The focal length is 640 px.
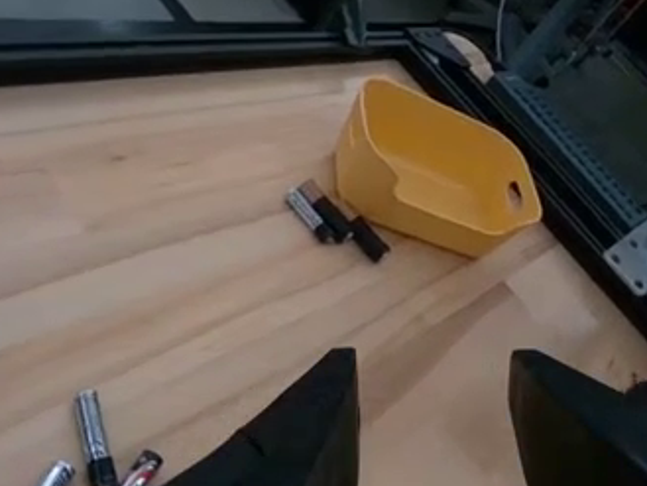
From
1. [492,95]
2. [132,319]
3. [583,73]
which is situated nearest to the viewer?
[132,319]

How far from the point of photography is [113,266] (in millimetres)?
339

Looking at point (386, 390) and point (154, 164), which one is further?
point (154, 164)

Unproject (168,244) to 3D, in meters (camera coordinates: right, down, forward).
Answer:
(-0.086, 0.001, 0.364)

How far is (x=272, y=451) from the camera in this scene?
0.225ft

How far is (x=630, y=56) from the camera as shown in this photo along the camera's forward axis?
3620 millimetres

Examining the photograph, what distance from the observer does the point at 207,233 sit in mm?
384

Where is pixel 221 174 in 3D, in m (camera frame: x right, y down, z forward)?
(-0.065, -0.044, 0.421)

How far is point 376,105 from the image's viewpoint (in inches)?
19.09

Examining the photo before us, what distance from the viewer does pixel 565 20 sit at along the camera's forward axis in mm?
2629

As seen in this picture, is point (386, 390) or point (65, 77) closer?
point (386, 390)

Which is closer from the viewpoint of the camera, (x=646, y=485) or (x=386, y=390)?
(x=646, y=485)

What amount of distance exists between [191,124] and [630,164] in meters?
2.977

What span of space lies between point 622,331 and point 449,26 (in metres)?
2.628

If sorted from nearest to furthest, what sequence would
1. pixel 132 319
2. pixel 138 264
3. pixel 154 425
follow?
pixel 154 425 < pixel 132 319 < pixel 138 264

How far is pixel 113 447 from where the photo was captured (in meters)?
0.281

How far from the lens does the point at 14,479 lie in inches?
10.06

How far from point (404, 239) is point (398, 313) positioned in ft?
0.243

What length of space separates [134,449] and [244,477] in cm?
24.3

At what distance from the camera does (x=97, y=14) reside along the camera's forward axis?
184.0 cm

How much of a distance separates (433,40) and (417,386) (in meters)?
0.419

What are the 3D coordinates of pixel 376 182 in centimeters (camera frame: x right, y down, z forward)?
(3.6, -4.1, 42.9)

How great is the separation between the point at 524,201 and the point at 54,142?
32.7cm
